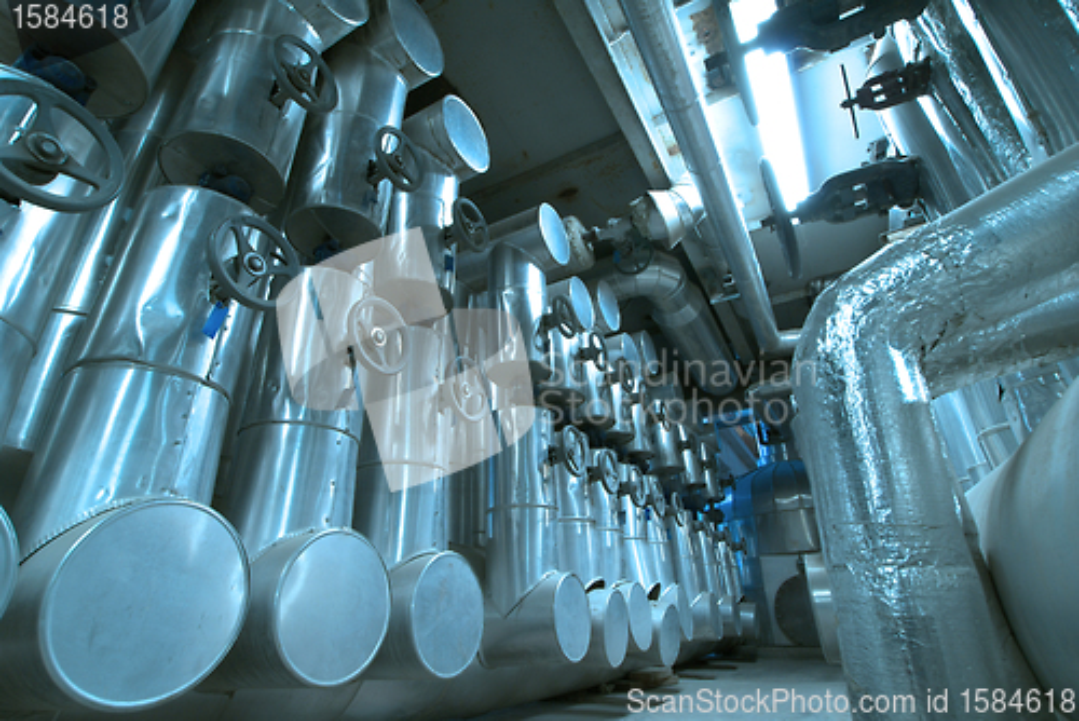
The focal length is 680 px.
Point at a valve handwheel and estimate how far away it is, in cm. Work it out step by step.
Position in the image: (251, 262)
Edges: (225, 221), (275, 305)
Size in pixels = sqrt((275 - 225)**2 + (305 - 221)**2) = 98 px
Actual size ~ 27.9 cm
Distance from the camera = focal length * actual size / size in pixels = 680 * 27.9 / 98 = 193.6 cm
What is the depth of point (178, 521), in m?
1.62
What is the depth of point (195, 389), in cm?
189.7
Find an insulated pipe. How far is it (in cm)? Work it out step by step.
Position in the image: (298, 536)
Edges: (285, 290), (311, 683)
Size in pixels = sqrt((311 - 285)**2 + (683 - 290)**2) = 394 px
Actual size ~ 116.3 cm
Distance from the camera = focal length * actual size / size in pixels = 680 * 116.3 / 394 = 200.7 cm
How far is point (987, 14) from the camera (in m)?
1.99
